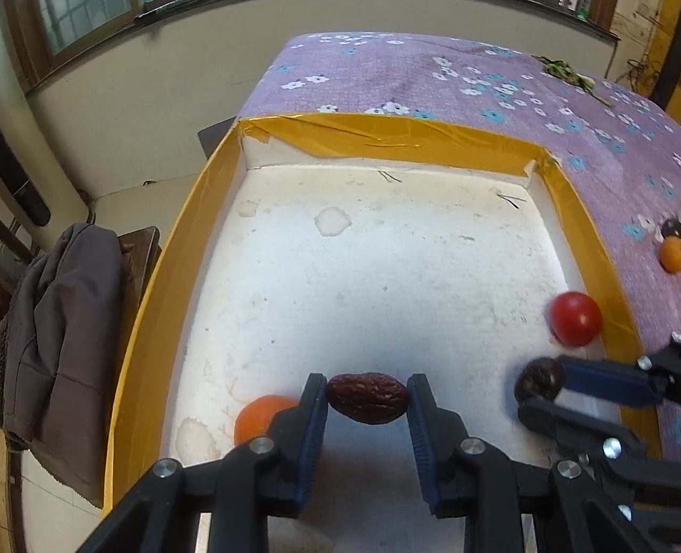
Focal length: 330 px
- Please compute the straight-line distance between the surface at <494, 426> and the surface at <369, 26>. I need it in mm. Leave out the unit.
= 1275
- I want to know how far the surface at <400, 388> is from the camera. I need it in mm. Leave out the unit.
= 108
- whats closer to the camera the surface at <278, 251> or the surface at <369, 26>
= surface at <278, 251>
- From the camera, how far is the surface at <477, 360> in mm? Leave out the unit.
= 148
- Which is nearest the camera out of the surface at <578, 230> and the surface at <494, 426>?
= surface at <494, 426>
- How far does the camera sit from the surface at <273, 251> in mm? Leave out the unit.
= 187
